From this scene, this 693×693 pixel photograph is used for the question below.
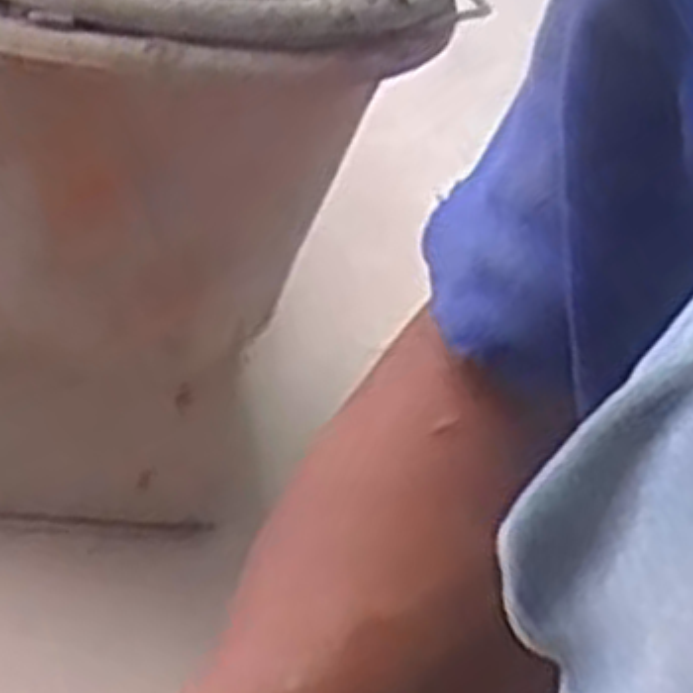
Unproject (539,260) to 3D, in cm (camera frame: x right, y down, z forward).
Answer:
(4.3, -2.0, 35.8)

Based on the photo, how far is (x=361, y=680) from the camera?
1.216ft

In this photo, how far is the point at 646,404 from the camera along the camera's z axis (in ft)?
0.682

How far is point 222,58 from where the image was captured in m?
0.511

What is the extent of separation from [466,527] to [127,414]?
0.329m

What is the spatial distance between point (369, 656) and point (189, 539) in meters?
0.336

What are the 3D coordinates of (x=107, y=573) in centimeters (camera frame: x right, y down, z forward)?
(-10.4, 9.9, 67.0)

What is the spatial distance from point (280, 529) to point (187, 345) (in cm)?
25.0

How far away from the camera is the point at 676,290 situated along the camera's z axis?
0.319m

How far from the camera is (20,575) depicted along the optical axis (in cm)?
66.1

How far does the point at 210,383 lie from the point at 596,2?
0.404 m

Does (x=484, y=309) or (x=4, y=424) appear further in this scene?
(x=4, y=424)

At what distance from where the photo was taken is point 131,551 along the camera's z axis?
0.686 m

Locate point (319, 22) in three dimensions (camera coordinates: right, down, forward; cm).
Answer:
(-0.9, -11.0, 52.3)

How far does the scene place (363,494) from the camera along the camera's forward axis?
1.255 feet

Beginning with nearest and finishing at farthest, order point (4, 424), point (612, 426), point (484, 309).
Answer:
1. point (612, 426)
2. point (484, 309)
3. point (4, 424)

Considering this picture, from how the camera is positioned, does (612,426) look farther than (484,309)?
No

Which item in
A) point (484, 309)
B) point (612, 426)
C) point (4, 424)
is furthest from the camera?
point (4, 424)

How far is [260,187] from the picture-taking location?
1.890 feet

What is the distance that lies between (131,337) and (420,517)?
0.790 feet

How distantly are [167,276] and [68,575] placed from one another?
0.533 ft

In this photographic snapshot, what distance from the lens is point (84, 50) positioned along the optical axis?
498 mm
